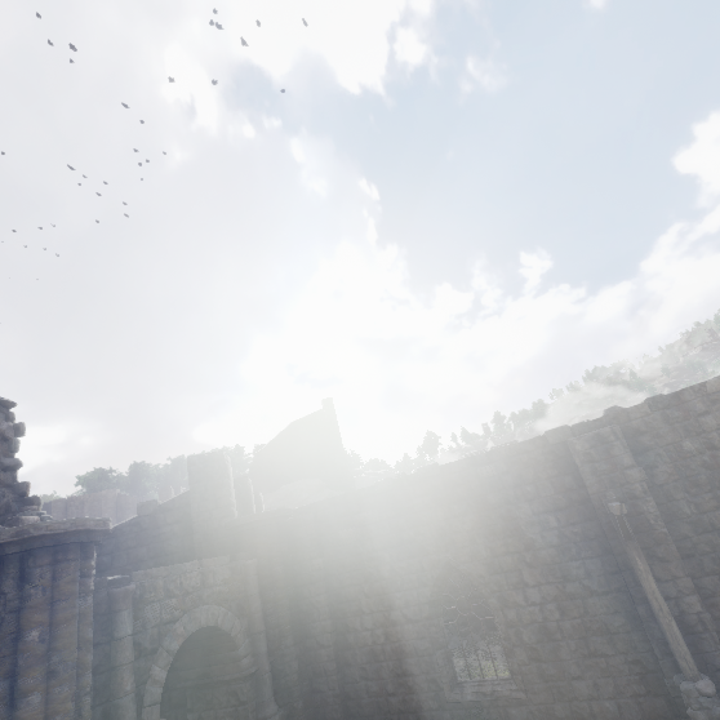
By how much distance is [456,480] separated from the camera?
12.6m

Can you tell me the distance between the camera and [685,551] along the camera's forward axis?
995cm

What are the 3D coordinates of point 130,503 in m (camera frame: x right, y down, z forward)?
(-24.09, 15.28, 42.57)

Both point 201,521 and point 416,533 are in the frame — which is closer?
point 416,533

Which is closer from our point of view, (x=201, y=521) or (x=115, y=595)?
(x=115, y=595)

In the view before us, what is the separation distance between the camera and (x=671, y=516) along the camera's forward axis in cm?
1023

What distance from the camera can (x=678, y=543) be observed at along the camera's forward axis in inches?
395

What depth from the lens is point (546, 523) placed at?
37.2 ft

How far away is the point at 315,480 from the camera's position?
138 ft

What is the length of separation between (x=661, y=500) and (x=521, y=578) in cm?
401

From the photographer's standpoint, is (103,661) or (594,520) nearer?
(103,661)

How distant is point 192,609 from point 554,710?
30.2ft

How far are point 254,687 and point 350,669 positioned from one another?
2.87 m

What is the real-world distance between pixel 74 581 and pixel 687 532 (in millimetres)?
13490

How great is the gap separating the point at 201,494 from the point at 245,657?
5.28 metres

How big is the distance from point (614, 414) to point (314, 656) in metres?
11.4

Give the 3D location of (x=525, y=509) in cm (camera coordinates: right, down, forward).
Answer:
(461, 421, 1161)

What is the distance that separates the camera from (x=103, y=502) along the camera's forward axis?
41880 millimetres

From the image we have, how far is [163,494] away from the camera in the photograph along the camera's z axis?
43250mm

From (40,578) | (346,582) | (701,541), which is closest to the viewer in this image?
(40,578)

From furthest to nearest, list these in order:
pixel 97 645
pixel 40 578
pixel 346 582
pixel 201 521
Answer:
pixel 201 521 > pixel 346 582 > pixel 97 645 > pixel 40 578

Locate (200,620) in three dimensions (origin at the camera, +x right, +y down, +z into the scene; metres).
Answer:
(-4.09, 6.70, 10.40)

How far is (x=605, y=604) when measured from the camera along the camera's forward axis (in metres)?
10.3
